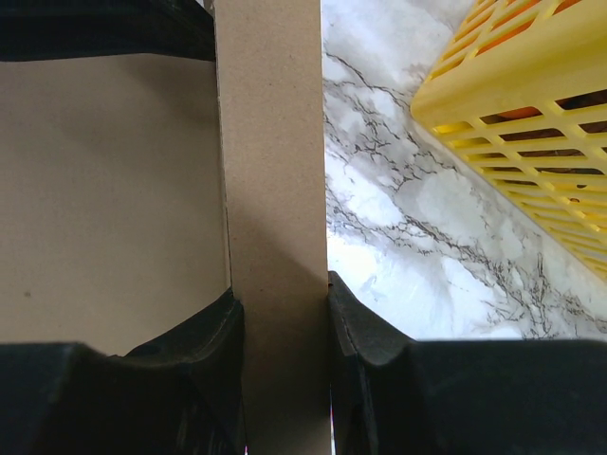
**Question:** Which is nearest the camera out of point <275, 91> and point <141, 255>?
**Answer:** point <275, 91>

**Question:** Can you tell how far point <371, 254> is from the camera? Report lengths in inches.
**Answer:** 10.3

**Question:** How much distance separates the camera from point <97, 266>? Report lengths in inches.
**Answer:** 8.6

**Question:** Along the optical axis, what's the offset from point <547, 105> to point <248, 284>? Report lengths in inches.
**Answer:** -1.4

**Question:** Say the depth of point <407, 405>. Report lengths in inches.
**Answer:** 1.4

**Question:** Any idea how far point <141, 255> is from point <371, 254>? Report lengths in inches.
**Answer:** 5.9

